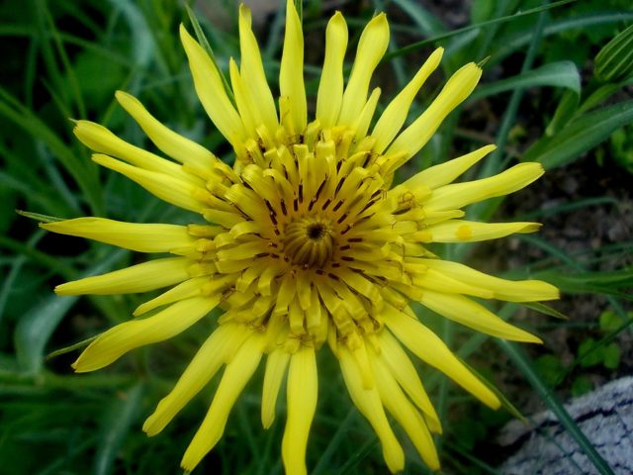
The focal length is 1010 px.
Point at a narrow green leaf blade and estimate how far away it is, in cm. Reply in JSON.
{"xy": [535, 79], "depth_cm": 12.2}
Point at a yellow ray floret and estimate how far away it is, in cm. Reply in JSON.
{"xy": [125, 234], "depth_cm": 11.0}
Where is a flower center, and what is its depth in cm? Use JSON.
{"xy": [309, 241], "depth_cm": 11.6}
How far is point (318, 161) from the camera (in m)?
0.12
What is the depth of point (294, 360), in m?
0.11
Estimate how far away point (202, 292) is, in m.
0.11
